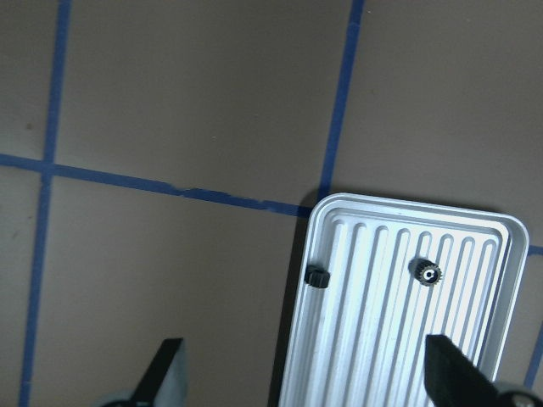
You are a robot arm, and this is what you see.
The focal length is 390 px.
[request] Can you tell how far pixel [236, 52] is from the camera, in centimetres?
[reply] 33.0
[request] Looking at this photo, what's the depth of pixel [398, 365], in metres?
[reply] 0.378
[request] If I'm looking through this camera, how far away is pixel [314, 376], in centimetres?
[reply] 37.6
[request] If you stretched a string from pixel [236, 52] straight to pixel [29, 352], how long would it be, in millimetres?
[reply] 335
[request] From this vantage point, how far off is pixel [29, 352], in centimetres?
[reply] 36.9
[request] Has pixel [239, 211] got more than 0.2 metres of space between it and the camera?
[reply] yes
